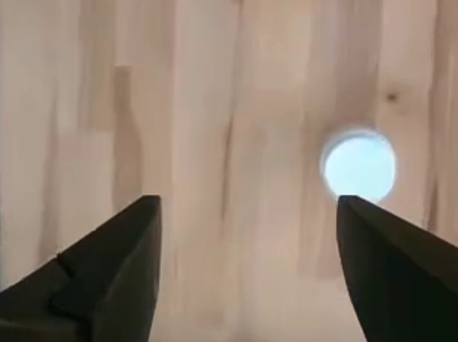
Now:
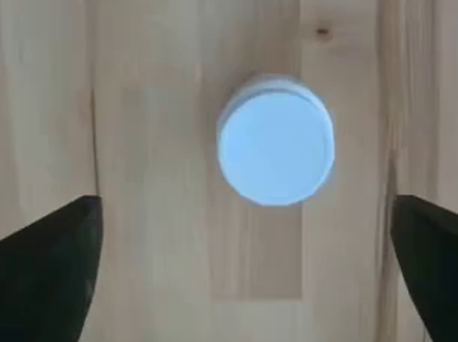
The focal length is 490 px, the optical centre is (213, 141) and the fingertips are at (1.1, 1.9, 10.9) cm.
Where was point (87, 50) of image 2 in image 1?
[230, 97]
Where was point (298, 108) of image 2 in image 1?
[376, 149]
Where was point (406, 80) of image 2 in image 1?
[448, 135]
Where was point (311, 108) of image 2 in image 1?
[382, 149]
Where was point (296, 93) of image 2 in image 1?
[373, 139]
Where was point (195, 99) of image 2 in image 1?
[299, 135]
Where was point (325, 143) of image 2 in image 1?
[389, 173]
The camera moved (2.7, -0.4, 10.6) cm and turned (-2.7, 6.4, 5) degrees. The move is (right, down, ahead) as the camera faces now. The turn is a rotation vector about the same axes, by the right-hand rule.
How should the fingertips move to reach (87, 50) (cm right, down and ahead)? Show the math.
Same point in image 1: (230, 97)
Lens distortion: small
With the camera's turn undone = (230, 97) rotated by (2.7, -6.4, -5) degrees = (170, 75)
Shift in x = 170 - 87 = 83 px
Pixels from centre = 170 - 213 = -43 px
Depth = (focal length * move right - pixels from centre * move ahead) / shift = (490 * 2.7 - (-43) * 10.6) / 83 = (1323 - (-455.8)) / 83 = 1778.8 / 83 = 21.4 cm
Right of the camera = (x - centre x) * depth / focal length = (87 - 213) * 21.4 / 490 = -5.5 cm
Down from the camera = (y - centre y) * depth / focal length = (50 - 141) * 21.4 / 490 = -4.0 cm
Offset = (right, down, depth) - fingertips = (-5.5, -4.0, 21.4) - (1.1, 1.9, 10.9) = (-6.6, -5.9, 10.5) cm
Between the fingers? no
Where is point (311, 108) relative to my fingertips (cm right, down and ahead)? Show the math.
Same point in image 1: (382, 149)
Lens distortion: small, but the point shifts too little to triangulate reliably
Estimated depth ≈ 14.4 cm
Right of the camera = (x - centre x) * depth / focal length = (311 - 213) * 14.4 / 490 = 2.9 cm
Down from the camera = (y - centre y) * depth / focal length = (108 - 141) * 14.4 / 490 = -1.0 cm
Offset = (right, down, depth) - fingertips = (2.9, -1.0, 14.4) - (1.1, 1.9, 10.9) = (1.8, -2.9, 3.5) cm
Between the fingers? no
